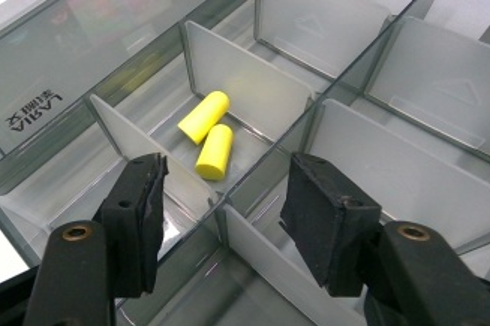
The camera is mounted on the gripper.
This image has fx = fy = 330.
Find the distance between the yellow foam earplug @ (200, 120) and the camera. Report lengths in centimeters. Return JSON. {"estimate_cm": 13.8}
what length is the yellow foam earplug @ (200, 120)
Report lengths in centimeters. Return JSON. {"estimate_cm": 2.4}
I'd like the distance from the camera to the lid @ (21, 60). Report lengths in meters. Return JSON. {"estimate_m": 0.191}
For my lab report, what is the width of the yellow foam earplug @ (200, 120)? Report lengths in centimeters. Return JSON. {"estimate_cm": 1.0}
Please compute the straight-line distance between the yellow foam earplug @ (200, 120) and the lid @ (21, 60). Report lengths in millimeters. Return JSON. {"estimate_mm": 126}
